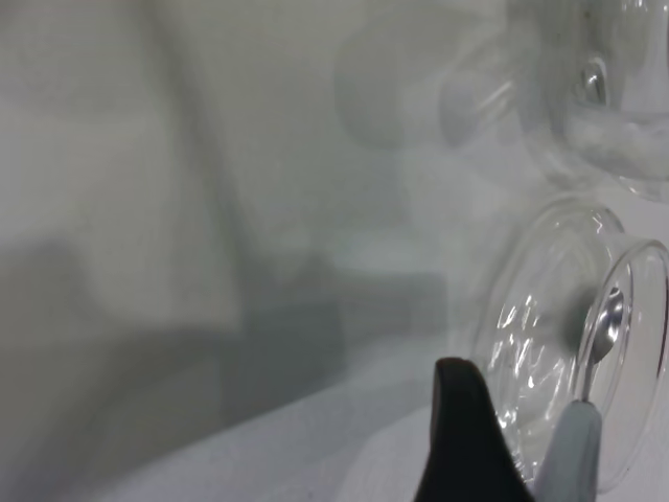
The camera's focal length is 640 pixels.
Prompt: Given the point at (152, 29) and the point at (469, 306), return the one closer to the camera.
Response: the point at (152, 29)

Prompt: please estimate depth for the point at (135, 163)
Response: approximately 9.1 cm

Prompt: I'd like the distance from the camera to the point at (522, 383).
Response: approximately 19.3 cm

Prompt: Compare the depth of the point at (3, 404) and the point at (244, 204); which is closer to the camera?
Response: the point at (3, 404)

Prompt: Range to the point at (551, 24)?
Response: approximately 17.0 cm

